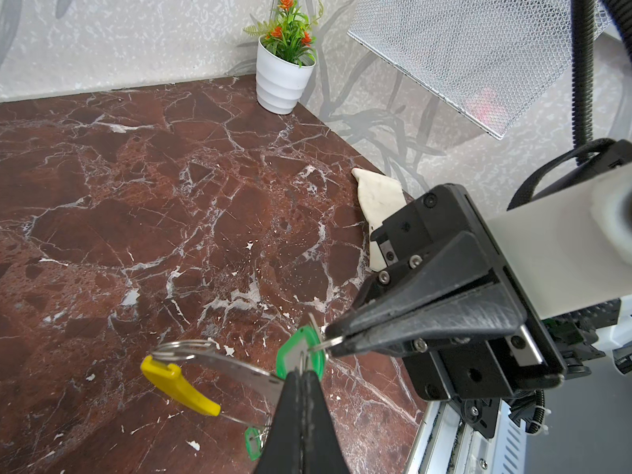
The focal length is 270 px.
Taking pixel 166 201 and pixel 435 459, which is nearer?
pixel 435 459

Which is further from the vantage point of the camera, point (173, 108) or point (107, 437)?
point (173, 108)

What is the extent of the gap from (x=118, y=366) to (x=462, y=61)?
662mm

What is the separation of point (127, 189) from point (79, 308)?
168 mm

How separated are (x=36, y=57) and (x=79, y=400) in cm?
50.1

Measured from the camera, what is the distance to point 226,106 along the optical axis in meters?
0.57

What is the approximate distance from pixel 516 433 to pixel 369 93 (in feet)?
2.17

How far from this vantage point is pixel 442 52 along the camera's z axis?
1.663 feet

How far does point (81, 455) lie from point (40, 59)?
1.773 feet

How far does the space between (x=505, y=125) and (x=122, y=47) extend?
0.70 metres

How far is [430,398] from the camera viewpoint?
0.15 metres

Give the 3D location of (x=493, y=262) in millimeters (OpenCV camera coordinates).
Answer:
(83, 11, 130)

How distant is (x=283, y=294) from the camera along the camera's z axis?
0.36 m

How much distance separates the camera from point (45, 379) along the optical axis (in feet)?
0.74

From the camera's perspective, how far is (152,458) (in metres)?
0.23

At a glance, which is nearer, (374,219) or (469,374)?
(469,374)

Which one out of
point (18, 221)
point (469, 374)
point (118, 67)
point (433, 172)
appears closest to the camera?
point (469, 374)

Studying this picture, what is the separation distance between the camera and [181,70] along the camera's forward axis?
596mm

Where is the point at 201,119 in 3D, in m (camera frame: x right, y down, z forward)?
(-0.229, -0.219, 0.518)

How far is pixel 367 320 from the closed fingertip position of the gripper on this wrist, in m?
0.03

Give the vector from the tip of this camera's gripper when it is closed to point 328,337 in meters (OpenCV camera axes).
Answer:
(0.010, -0.015, 0.008)

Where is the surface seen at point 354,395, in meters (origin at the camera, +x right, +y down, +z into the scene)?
(0.045, 0.178, 0.324)

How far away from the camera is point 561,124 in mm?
500

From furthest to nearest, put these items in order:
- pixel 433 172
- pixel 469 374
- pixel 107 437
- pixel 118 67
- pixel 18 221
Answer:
pixel 433 172, pixel 118 67, pixel 18 221, pixel 107 437, pixel 469 374

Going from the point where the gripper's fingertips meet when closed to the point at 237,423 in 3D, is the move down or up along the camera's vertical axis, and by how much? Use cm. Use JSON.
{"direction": "down", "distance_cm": 12.4}

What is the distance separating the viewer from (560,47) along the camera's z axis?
426 mm

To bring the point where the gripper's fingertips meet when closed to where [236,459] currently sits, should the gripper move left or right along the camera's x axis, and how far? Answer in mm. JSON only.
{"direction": "left", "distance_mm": 70}
